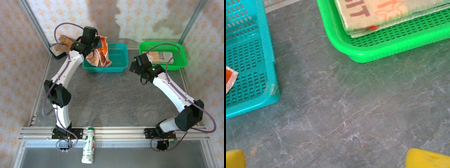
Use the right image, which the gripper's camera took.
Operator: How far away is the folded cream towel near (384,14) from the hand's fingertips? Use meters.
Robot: 0.339
